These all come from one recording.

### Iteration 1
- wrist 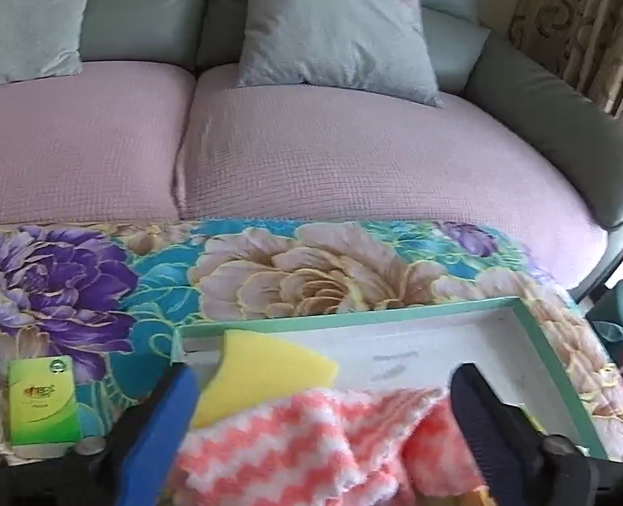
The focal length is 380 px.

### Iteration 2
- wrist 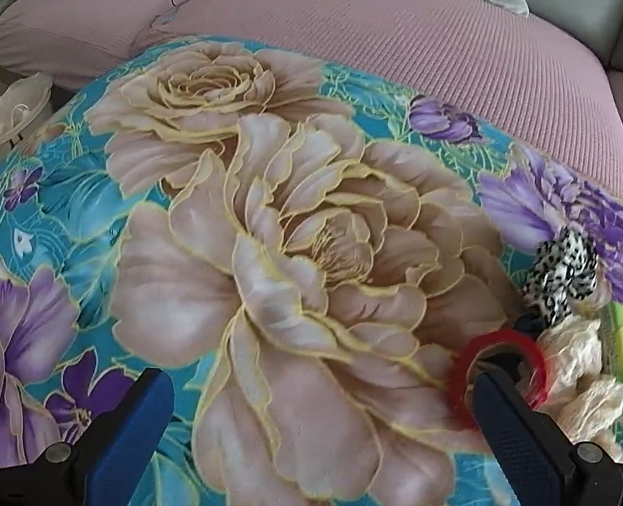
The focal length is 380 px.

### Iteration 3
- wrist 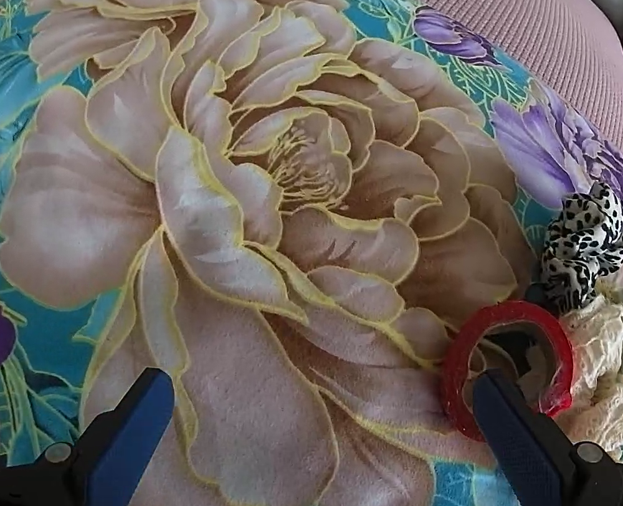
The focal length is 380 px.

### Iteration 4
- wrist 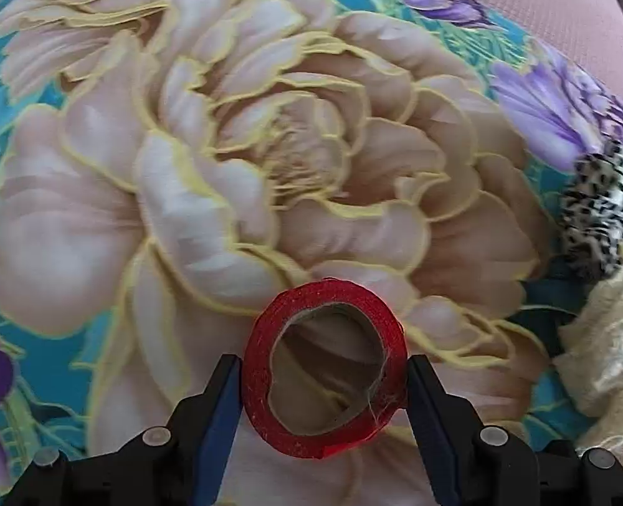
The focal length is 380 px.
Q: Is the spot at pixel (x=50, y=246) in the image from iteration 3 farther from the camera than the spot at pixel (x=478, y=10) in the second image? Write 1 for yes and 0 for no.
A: 0
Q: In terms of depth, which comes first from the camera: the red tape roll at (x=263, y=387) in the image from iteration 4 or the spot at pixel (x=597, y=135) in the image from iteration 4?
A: The red tape roll at (x=263, y=387) in the image from iteration 4.
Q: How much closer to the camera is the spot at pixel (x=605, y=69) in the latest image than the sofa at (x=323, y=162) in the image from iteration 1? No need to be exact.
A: 229 millimeters.
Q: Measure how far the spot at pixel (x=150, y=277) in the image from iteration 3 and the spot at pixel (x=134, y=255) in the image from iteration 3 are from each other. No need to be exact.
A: 11 millimeters.
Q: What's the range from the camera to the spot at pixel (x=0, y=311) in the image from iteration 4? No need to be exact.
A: 118 millimeters.
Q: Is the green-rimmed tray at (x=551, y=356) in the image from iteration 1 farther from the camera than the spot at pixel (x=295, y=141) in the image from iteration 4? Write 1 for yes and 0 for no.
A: 1
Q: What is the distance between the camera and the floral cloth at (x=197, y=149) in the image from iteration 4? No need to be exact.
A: 150 millimeters.
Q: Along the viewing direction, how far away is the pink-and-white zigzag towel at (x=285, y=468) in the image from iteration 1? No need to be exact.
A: 144 millimeters.
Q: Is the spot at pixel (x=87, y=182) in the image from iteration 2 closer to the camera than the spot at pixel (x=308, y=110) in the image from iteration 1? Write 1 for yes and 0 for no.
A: 1
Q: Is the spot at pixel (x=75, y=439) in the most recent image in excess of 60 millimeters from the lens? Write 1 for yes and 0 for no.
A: 1
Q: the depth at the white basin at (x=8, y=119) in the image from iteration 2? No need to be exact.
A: 638 millimeters.
